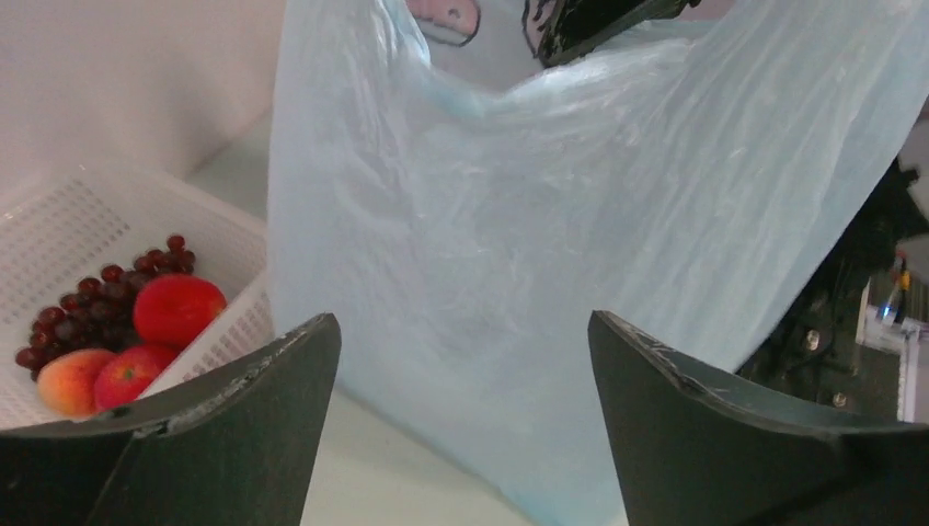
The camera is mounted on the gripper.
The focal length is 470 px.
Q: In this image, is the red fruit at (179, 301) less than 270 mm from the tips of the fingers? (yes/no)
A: No
